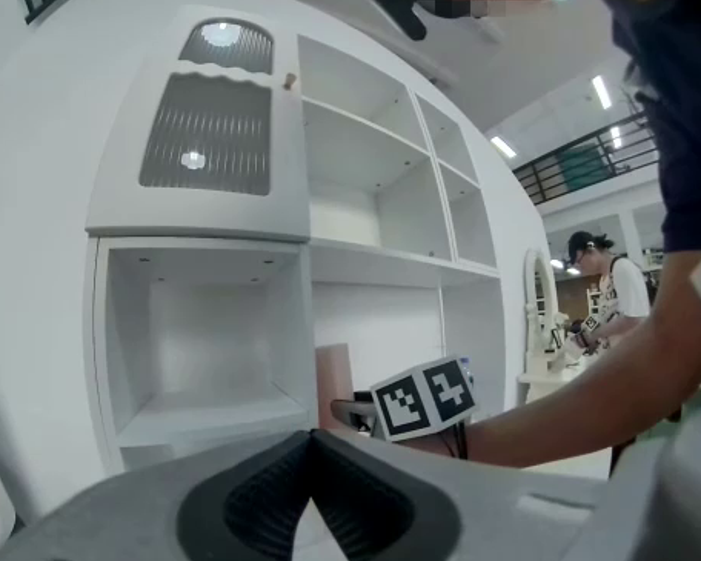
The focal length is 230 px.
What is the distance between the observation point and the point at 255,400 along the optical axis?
0.332m

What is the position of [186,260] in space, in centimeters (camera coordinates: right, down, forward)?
(-23.3, -3.7, 28.8)

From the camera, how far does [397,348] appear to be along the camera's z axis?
0.768 meters

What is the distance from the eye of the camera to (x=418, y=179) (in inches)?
26.03

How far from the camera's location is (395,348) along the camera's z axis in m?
0.764

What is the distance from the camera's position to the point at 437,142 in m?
0.927

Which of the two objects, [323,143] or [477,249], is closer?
[323,143]

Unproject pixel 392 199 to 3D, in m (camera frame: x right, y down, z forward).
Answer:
(0.137, -0.261, 0.746)

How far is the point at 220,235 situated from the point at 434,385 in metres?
0.303

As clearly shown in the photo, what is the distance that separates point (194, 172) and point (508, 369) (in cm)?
95.9

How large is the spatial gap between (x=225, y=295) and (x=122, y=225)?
29.6cm

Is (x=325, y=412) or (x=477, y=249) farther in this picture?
(x=477, y=249)

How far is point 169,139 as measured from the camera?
0.250m

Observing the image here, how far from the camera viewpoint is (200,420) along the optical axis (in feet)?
0.771

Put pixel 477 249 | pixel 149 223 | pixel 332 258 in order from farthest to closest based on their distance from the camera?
1. pixel 477 249
2. pixel 332 258
3. pixel 149 223

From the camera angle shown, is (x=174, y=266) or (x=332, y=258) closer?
(x=174, y=266)

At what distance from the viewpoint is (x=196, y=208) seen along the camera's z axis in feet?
0.826

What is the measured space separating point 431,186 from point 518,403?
1.432 m

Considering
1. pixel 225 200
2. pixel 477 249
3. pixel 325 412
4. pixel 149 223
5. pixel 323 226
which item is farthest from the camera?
pixel 477 249

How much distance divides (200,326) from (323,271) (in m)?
0.300

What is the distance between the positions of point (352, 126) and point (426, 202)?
275 mm

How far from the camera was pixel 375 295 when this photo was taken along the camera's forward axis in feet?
2.490

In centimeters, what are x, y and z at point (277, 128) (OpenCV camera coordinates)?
(-11.0, -25.6, 34.6)
